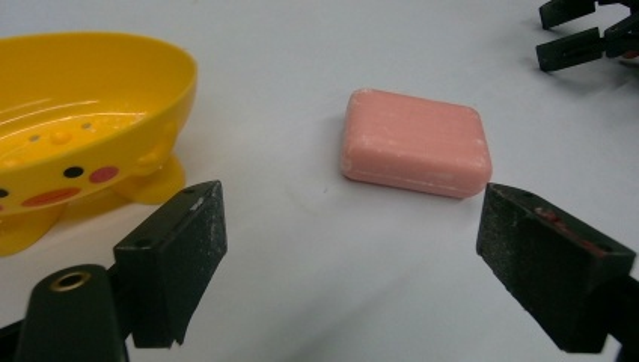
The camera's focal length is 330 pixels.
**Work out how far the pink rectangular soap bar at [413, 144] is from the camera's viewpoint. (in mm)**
approximately 167 mm

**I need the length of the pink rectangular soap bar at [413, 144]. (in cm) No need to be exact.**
approximately 8 cm

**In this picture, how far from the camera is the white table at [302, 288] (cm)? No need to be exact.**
approximately 15 cm

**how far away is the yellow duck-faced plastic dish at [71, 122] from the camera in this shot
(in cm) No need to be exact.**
approximately 15 cm

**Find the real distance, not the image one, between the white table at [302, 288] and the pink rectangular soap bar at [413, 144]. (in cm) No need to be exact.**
approximately 9 cm

